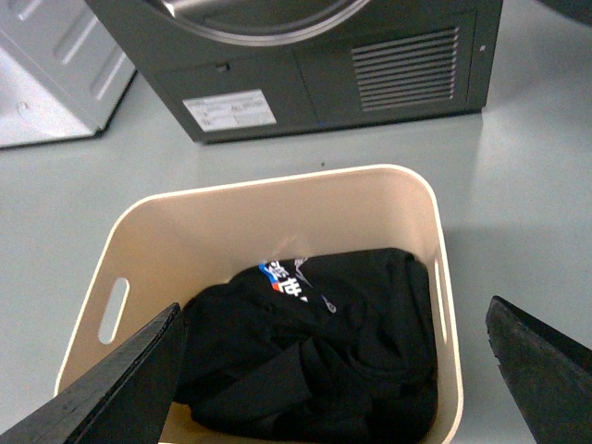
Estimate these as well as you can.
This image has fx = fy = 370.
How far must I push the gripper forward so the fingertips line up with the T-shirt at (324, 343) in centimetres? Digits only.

24

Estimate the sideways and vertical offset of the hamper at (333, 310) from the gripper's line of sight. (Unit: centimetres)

right 4 and down 26

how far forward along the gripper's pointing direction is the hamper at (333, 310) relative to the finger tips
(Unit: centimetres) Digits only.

28

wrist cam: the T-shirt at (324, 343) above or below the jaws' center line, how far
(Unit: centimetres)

down 27

